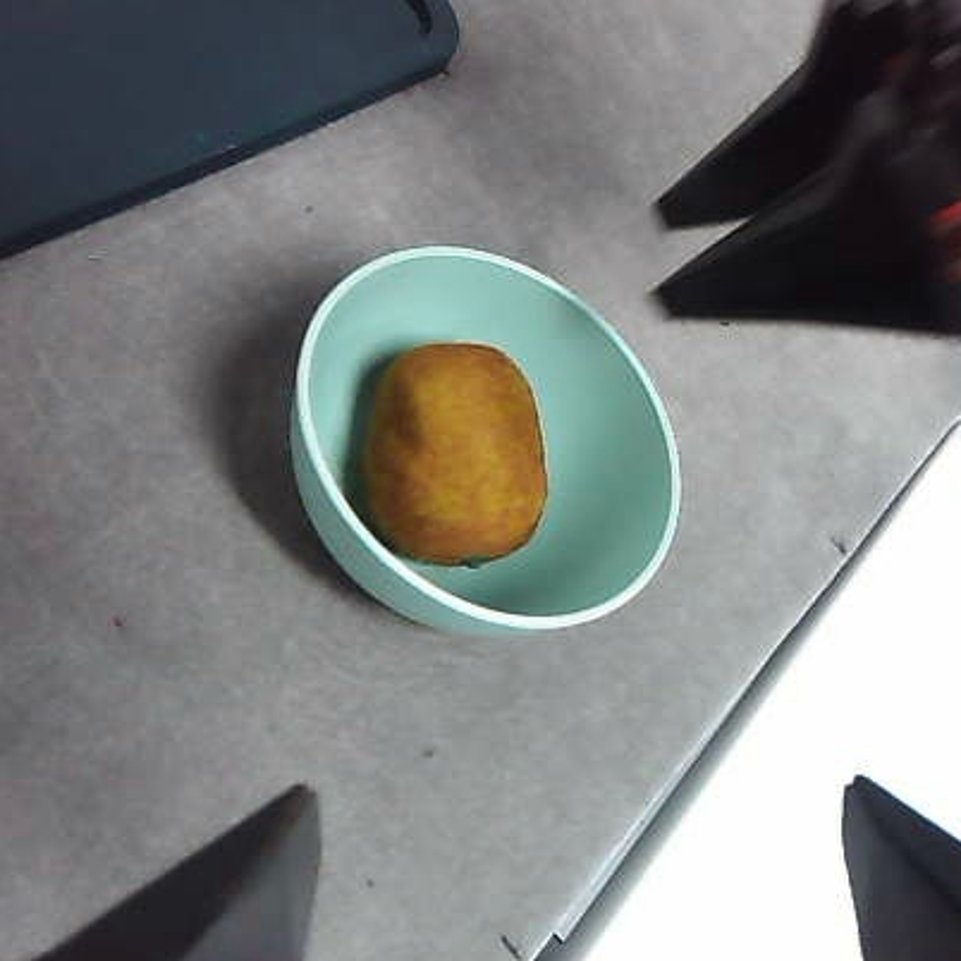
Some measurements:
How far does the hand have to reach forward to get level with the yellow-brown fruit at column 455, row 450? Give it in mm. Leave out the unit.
197
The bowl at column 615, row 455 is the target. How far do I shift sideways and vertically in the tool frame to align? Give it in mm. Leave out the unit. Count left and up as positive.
(-9, -25)
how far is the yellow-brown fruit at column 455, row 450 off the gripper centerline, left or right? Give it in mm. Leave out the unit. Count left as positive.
38
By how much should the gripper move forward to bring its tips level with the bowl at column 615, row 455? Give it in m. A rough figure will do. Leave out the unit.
0.24
